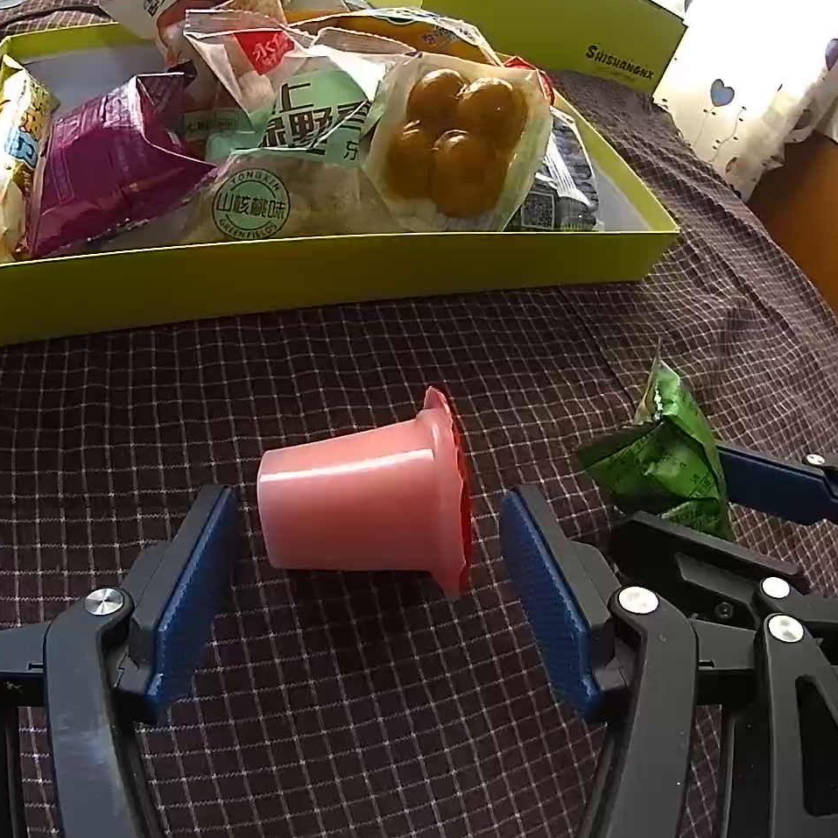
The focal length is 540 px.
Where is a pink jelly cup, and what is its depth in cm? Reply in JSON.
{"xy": [364, 502], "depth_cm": 10.2}
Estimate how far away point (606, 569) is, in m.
0.082
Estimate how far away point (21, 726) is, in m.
0.078
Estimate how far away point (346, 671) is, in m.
0.107
